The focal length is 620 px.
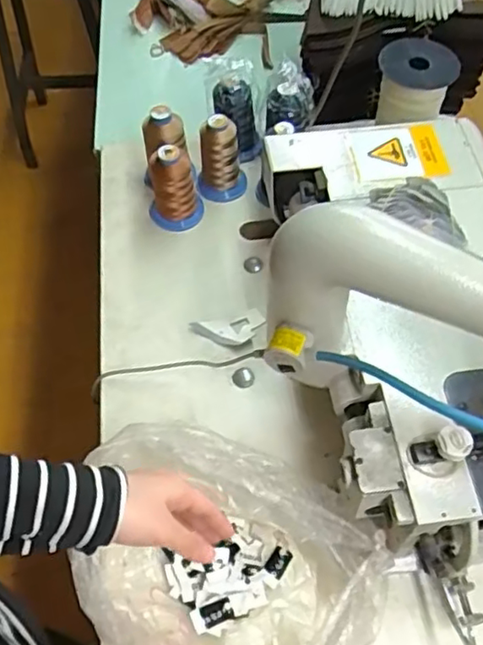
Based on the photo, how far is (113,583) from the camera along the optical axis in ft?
1.903

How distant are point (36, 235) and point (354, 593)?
4.565 ft

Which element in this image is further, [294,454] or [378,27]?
[378,27]

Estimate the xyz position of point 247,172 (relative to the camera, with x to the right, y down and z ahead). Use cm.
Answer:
(0.9, -20.3, 84.2)

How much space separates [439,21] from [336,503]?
62.6cm

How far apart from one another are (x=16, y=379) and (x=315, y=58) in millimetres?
1109

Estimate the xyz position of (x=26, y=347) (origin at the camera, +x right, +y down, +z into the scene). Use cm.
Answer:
(-52.5, 6.1, 155.3)

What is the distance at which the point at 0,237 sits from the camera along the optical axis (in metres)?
1.653

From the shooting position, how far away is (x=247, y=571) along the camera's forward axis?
1.893ft

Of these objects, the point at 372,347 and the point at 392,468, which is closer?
the point at 392,468

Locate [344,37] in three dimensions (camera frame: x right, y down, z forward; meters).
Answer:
(0.130, -0.359, 0.776)

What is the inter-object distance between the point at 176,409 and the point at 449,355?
306 millimetres

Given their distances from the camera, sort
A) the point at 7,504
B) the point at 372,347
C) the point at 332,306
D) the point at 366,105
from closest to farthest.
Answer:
the point at 7,504 < the point at 332,306 < the point at 372,347 < the point at 366,105

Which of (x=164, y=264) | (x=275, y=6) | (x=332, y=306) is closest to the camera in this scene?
(x=332, y=306)

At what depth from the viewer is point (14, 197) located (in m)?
1.720

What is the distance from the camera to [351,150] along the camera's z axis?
2.219 feet

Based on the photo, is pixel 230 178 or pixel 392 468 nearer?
pixel 392 468

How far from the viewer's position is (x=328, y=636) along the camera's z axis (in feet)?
1.654

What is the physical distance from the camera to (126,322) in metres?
0.744

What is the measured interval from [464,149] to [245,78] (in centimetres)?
28.6

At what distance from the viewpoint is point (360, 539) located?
1.778 feet

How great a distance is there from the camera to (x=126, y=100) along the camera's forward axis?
1.032 meters

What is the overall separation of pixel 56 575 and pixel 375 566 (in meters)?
0.649
